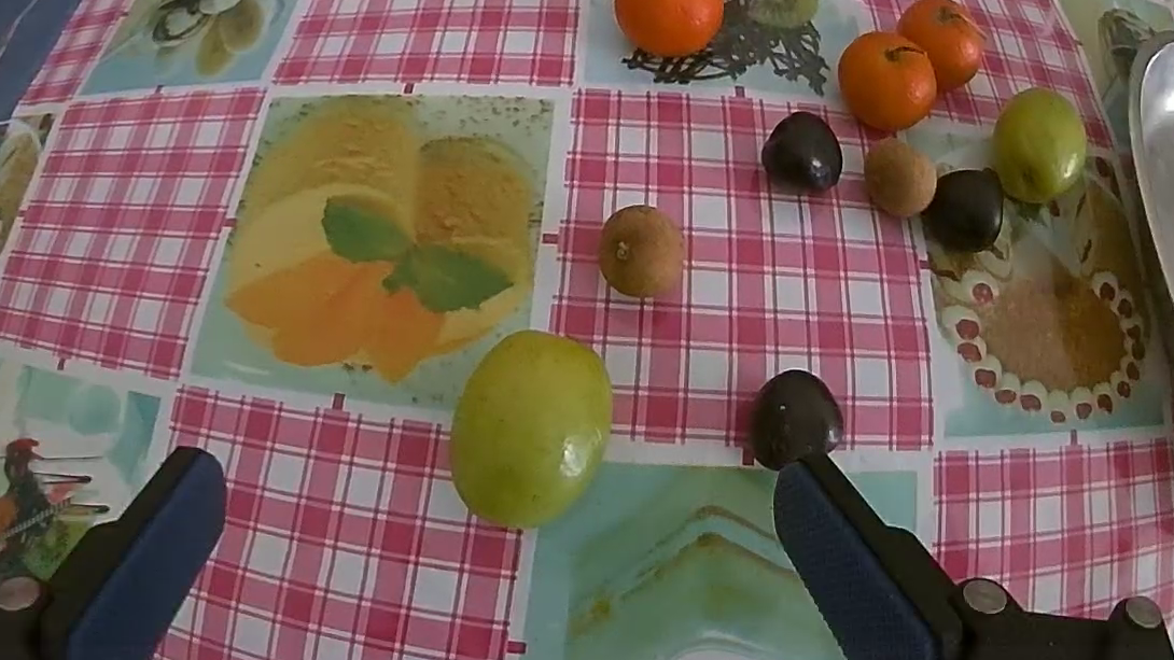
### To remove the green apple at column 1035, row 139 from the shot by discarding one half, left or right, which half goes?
right

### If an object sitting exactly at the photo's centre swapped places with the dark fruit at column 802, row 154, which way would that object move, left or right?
right

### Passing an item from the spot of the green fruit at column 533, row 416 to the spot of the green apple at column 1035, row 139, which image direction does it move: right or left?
right

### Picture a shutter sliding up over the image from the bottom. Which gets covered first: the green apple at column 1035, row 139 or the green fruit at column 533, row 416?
the green fruit

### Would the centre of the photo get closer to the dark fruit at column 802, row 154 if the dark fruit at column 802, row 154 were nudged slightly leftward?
yes

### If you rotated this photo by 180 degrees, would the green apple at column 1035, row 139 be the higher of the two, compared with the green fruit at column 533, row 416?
no

